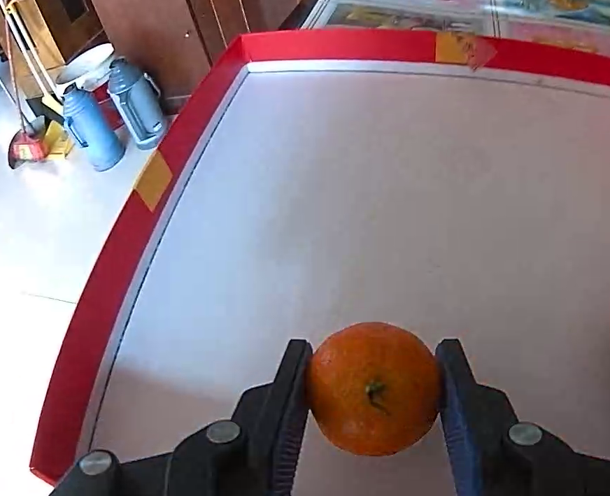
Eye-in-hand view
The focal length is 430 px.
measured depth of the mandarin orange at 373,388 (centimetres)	9.6
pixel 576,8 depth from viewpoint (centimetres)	29.3
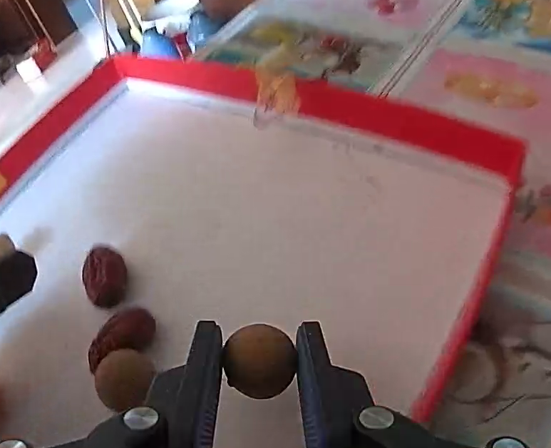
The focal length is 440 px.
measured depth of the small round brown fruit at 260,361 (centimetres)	10.7
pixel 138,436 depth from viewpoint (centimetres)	7.1
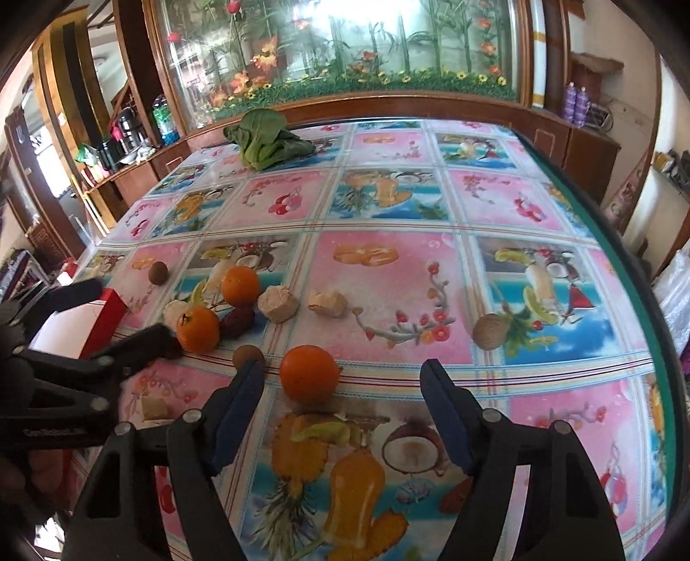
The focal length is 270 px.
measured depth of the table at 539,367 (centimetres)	13.5
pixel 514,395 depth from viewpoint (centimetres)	12.8
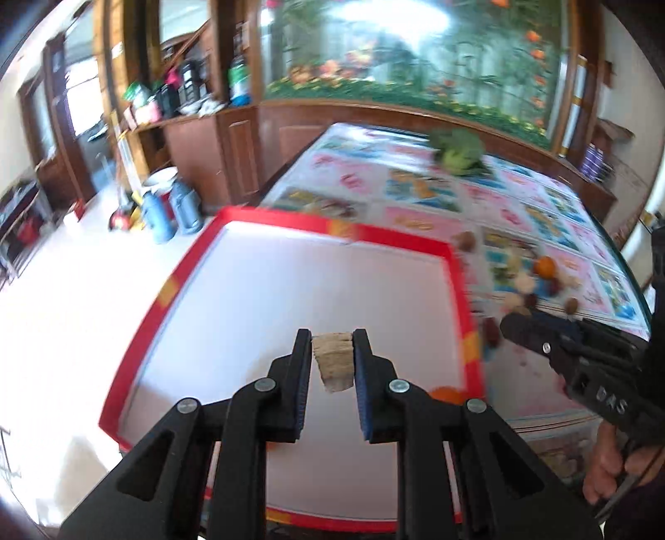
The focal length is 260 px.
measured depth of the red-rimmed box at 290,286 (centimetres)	22.9
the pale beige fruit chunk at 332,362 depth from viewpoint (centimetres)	10.3
